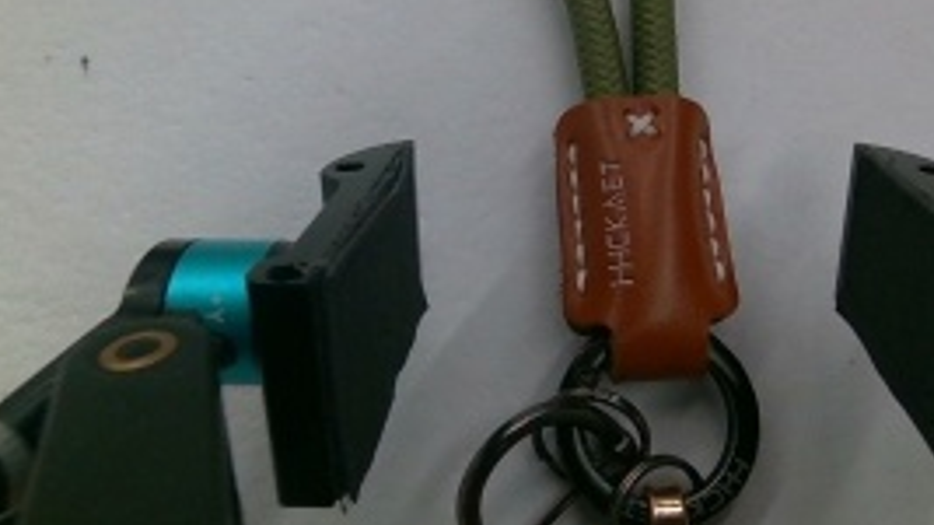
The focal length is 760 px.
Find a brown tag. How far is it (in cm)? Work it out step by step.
Position in the image: (645, 239)
Endpoints: (637, 100), (655, 376)
Size in the image = sqrt((655 - 637)**2 + (376 - 100)**2) = 277 px
Physical size ~ 3.8 cm
Distance = focal length * physical size / size in the image = 760 * 3.8 / 277 = 10.4 cm
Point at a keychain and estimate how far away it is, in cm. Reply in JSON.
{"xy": [648, 292], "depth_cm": 10.0}
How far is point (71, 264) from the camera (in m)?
0.112
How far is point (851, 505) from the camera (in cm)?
10.5
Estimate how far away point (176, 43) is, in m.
0.125
